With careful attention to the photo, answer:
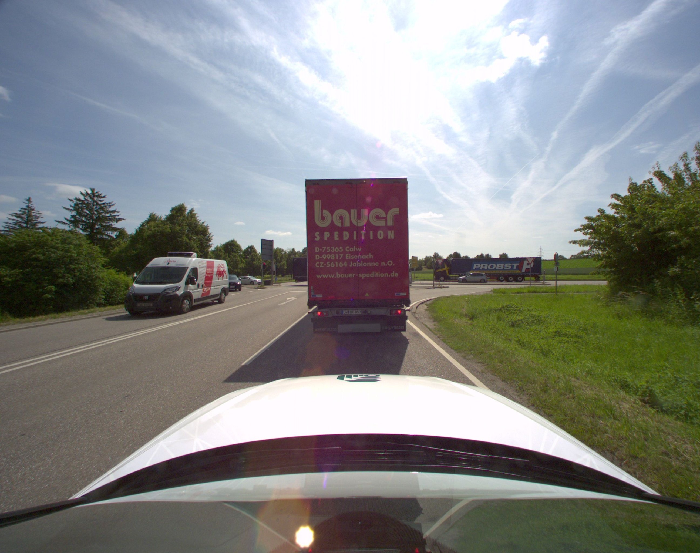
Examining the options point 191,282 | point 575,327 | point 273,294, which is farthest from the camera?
point 273,294

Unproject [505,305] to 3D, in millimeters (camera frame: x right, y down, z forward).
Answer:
(6441, 1304, 11189)

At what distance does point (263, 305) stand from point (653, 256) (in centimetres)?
1708

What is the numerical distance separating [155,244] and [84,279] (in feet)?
49.6

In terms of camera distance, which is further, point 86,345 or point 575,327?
point 575,327

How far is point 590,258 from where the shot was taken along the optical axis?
11.4 meters

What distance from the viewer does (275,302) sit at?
1475 cm

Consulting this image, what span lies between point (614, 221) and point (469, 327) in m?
9.26

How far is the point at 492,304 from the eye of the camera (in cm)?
1229

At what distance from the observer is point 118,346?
229 inches

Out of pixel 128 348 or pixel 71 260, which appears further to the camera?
pixel 71 260

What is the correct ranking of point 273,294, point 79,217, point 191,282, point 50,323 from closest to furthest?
point 50,323 < point 191,282 < point 273,294 < point 79,217

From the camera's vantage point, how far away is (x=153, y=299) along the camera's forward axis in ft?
34.1

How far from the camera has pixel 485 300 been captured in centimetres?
1482

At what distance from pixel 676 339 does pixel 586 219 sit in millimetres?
7076

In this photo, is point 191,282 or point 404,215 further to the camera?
point 191,282

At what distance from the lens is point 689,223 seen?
649 centimetres

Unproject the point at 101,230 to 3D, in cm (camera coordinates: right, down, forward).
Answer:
(-4674, -815, 4829)

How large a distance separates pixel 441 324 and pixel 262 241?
31778 millimetres

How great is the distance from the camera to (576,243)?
12.4m

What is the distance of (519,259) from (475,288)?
21000mm

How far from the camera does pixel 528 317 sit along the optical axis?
364 inches

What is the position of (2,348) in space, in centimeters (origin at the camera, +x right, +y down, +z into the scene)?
(-779, 160, 579)
